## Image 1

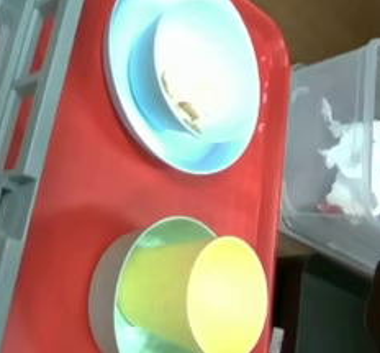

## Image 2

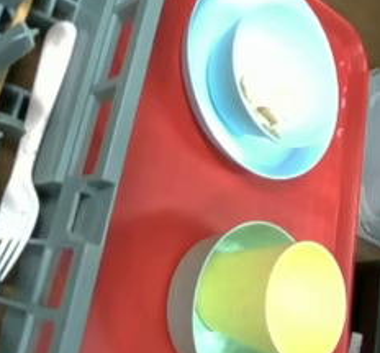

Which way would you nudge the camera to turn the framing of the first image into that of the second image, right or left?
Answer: Left.
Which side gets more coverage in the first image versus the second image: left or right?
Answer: Right.
